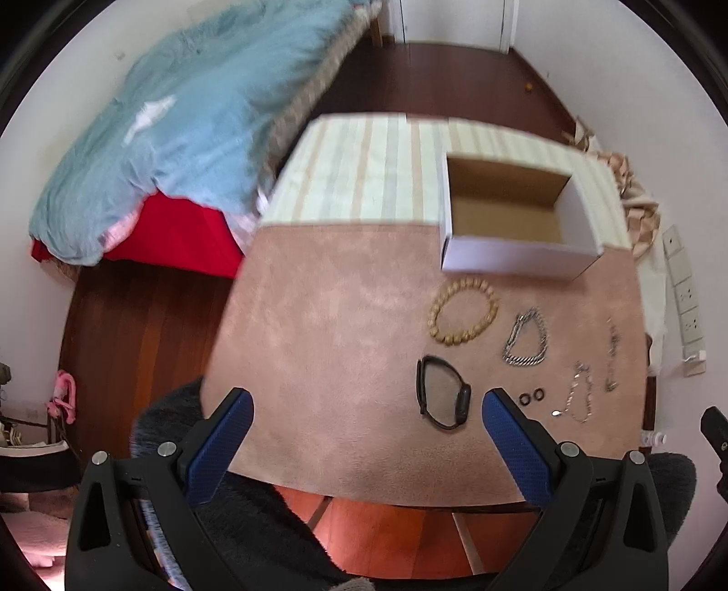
which is nearer, the point at (x=372, y=219) or the point at (x=290, y=387)
point at (x=290, y=387)
As seen in the photo, which lies farther from the camera: the point at (x=319, y=306) or the point at (x=294, y=183)?
point at (x=294, y=183)
What depth would a depth sensor at the camera report for the point at (x=405, y=188)? [centimetres] Just the number.
34.9
Tell me how far into the scene the point at (x=327, y=266) sits, measured from the camera. [centimetres] Just the number.
32.5
Please determine how far apart the point at (x=324, y=444) and the point at (x=327, y=266) are. [centimetres] Just the number.
20.0
Quick one: depth of the point at (x=324, y=444)? [centimetres] Just the number.
26.0
